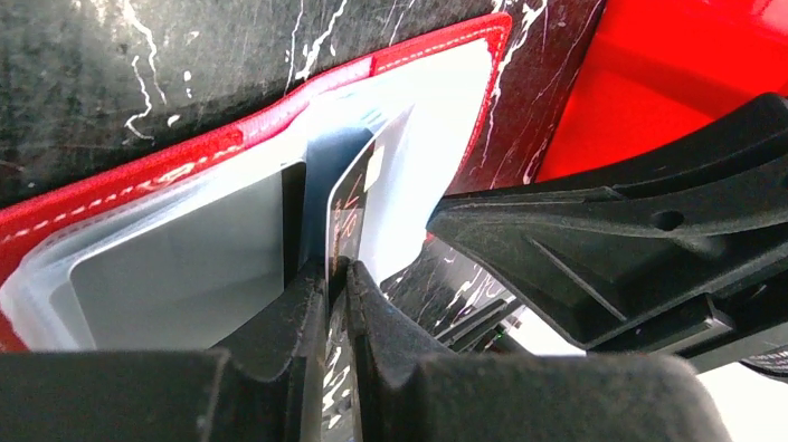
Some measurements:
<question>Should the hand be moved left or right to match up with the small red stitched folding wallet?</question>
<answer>left</answer>
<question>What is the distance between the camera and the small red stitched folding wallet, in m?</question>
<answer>about 0.089 meters</answer>
